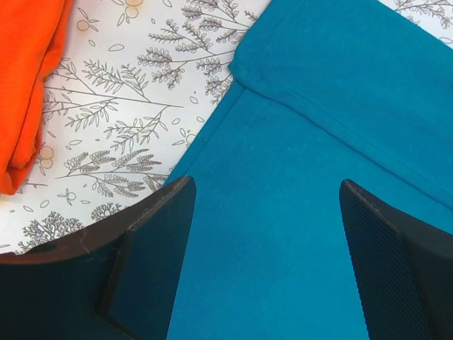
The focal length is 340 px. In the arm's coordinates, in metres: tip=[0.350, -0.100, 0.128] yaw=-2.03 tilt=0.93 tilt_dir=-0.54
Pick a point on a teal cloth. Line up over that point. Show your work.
Teal cloth: pixel (345, 93)
Spot straight below the gripper: (250, 176)
Offset right in the image ≈ 0.071 m
Offset up in the image ≈ 0.063 m
Image right, in the arm's axes = (cos(yaw), sin(yaw)) = (cos(-2.03), sin(-2.03)) = (-0.443, -0.896)
Image up, in the arm's axes = (-sin(yaw), cos(yaw)) = (0.896, -0.443)
Move = offset right * image right + offset up * image up = 0.071 * (-0.443, -0.896) + 0.063 * (0.896, -0.443) = (0.025, -0.092) m
Goal = tip + move = (0.350, -0.100) + (0.025, -0.092) = (0.375, -0.192) m
Length of the move = sqrt(0.025^2 + (-0.092)^2) = 0.095 m
Lined up to begin with (within 0.02 m)? 0.095 >= 0.02, so no
